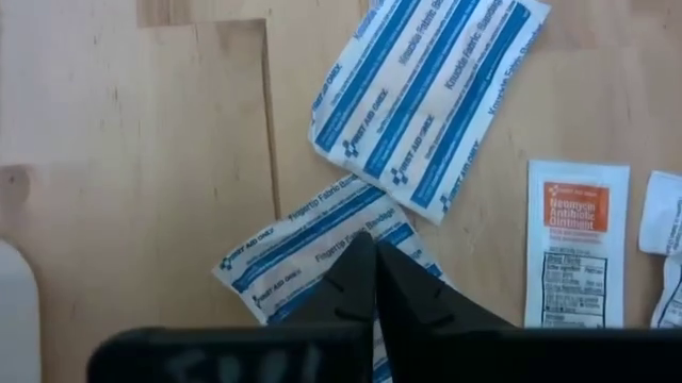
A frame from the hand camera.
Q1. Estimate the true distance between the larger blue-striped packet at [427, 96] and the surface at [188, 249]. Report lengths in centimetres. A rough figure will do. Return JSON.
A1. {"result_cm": 9}

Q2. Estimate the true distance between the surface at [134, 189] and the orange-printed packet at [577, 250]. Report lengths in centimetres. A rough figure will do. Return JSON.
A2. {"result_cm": 14}

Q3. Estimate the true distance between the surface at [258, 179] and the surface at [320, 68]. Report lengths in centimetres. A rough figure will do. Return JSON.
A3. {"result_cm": 4}

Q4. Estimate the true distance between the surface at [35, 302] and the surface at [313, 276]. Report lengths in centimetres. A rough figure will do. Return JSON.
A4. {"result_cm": 8}

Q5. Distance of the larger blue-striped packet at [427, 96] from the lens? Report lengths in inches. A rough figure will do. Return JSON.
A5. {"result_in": 4}

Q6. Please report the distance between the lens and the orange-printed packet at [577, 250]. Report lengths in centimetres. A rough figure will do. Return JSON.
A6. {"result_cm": 11}

